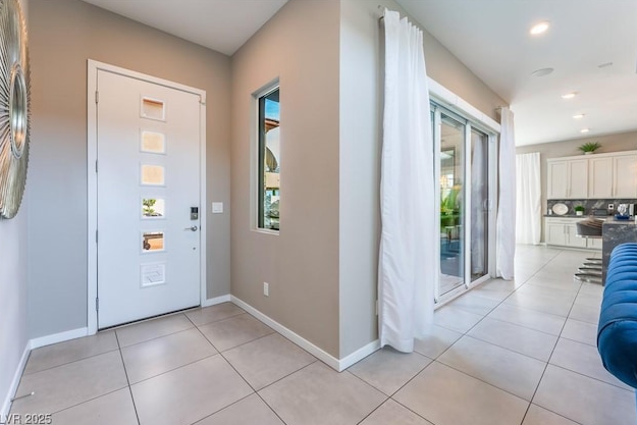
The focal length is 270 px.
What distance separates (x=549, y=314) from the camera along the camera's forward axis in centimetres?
283

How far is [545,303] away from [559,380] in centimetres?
174

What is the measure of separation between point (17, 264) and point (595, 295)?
572 centimetres

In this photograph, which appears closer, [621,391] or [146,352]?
[621,391]

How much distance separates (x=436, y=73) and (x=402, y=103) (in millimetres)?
1099

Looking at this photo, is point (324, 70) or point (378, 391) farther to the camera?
point (324, 70)

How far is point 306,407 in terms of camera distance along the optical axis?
1569mm

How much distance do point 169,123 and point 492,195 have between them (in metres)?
4.44

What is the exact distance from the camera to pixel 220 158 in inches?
127

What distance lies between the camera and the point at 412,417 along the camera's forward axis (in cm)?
149

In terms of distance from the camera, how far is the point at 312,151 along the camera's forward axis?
2.14 metres

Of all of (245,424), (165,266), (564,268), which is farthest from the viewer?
(564,268)

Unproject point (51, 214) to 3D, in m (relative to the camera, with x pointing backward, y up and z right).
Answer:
(-2.26, -0.02, -2.18)

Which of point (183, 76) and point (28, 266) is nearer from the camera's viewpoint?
point (28, 266)

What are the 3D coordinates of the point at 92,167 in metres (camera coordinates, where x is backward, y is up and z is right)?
(-2.43, 0.39, -2.00)

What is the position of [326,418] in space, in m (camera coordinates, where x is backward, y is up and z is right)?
(-1.48, -1.12, 0.04)

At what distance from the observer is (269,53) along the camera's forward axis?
8.57ft

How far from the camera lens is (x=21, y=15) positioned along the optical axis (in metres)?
1.74

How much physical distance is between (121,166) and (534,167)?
30.3 feet

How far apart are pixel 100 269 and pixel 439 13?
386 cm

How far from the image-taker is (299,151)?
2.27 m

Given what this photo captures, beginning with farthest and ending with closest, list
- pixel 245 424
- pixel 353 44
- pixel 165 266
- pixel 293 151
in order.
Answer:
pixel 165 266 → pixel 293 151 → pixel 353 44 → pixel 245 424

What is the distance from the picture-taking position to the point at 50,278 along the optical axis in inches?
88.8
